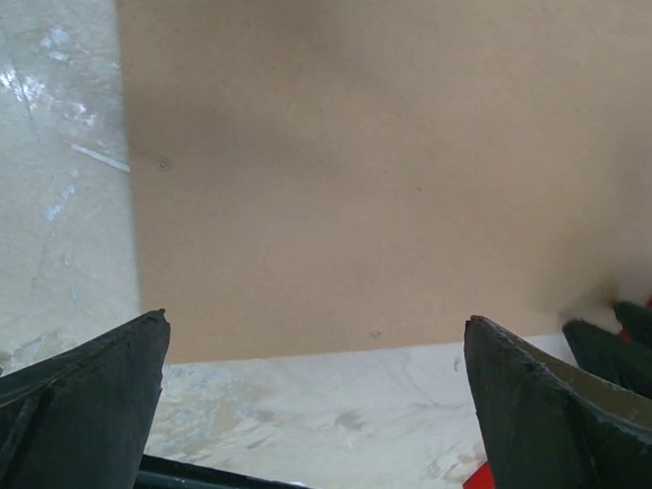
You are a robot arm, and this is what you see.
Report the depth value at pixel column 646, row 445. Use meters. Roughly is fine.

0.06m.

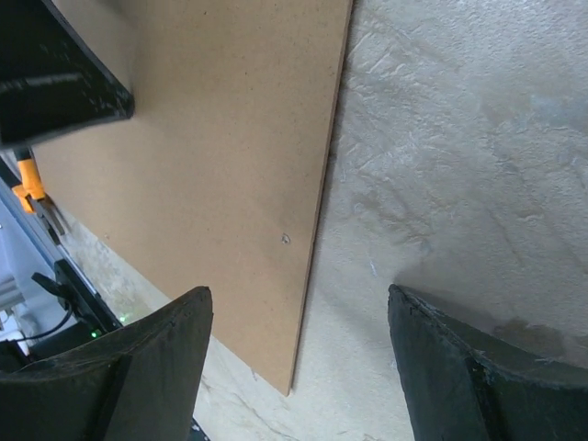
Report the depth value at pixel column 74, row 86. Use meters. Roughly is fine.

0.18m.

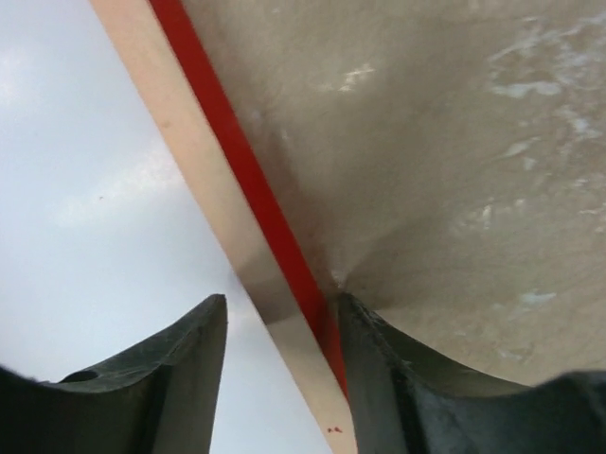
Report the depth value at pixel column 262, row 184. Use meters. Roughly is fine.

0.14m.

